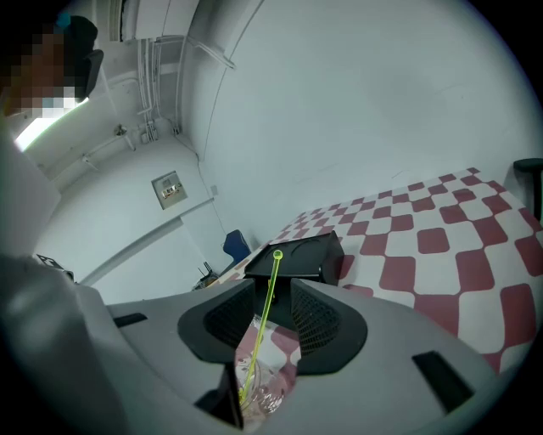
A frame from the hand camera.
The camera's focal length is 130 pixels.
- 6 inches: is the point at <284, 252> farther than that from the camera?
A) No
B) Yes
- B
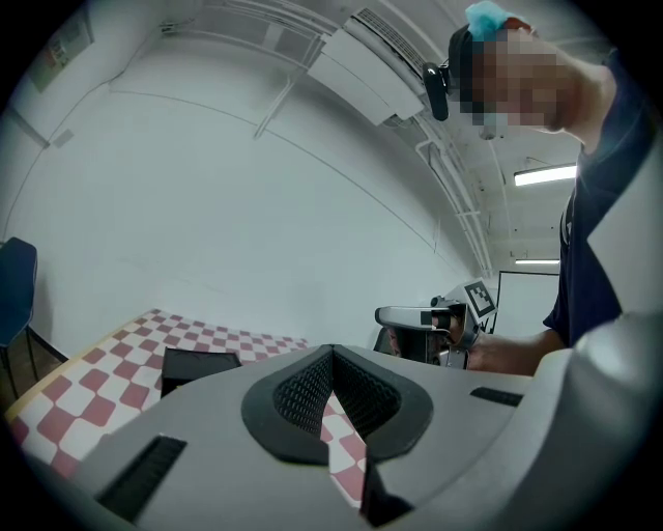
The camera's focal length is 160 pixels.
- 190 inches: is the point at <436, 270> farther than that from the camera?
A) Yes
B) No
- B
